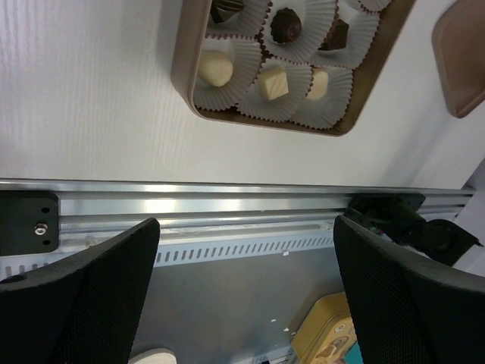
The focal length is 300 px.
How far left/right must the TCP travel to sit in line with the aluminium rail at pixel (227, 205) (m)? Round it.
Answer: 0.02 meters to the left.
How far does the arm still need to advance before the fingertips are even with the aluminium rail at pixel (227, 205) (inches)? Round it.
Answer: 6 inches.
